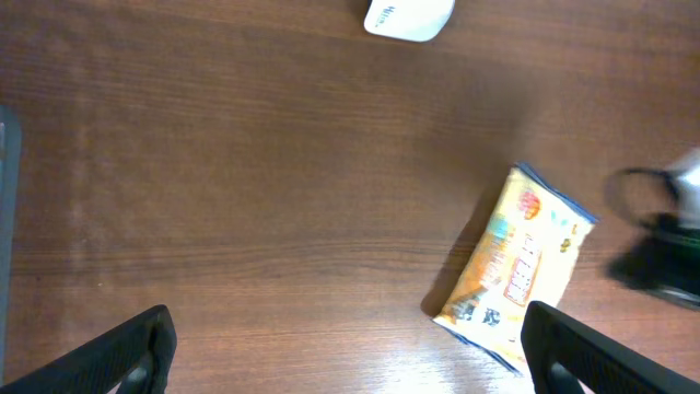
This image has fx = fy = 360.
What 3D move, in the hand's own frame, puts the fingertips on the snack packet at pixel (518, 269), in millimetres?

right: 205 mm, then down: 195 mm, then forward: 277 mm

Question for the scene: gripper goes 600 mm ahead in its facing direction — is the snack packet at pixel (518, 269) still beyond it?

nope

